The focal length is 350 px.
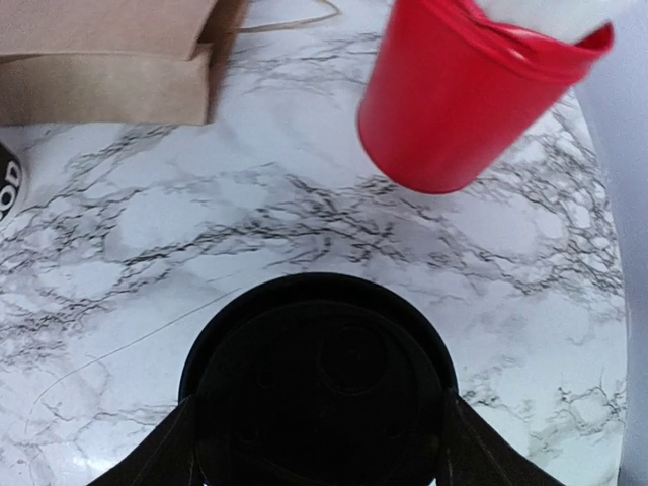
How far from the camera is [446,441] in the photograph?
0.083 metres

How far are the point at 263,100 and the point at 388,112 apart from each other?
102 millimetres

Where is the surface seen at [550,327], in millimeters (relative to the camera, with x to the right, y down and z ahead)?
(178, 66, 219)

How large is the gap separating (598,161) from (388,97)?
0.253 m

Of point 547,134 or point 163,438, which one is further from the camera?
point 547,134

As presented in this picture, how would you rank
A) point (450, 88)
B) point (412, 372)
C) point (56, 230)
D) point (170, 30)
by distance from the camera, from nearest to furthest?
point (412, 372)
point (450, 88)
point (170, 30)
point (56, 230)

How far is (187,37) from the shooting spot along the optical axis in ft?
0.543

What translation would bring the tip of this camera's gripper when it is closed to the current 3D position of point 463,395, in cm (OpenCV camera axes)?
(9.7, 5.2, 11.1)

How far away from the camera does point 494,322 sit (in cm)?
21.8

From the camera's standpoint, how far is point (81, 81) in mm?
210

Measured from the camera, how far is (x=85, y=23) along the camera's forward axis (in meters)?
0.154

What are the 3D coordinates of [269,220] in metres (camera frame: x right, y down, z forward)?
(-0.030, -0.013, 0.225)

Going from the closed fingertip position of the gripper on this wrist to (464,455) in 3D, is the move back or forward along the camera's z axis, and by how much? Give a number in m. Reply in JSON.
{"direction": "back", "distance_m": 0.022}

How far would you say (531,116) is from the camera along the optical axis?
5.38 inches

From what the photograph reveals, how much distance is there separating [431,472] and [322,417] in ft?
0.123

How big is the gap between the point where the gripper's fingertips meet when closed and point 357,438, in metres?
0.014

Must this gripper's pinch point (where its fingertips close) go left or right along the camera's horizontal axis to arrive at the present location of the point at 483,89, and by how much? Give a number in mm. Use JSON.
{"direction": "right", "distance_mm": 69}

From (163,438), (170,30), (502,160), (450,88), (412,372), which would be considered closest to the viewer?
(163,438)

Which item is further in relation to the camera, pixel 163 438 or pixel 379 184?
pixel 379 184

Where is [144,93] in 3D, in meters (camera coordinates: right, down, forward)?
(-0.126, -0.108, 0.221)

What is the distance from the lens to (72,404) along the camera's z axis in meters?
0.184

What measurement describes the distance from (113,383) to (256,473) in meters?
0.164

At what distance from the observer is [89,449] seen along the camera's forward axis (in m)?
0.177

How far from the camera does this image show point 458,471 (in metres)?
0.075

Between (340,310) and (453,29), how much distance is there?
11.1 cm

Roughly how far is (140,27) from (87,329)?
0.196 meters

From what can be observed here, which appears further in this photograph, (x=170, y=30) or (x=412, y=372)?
(x=170, y=30)
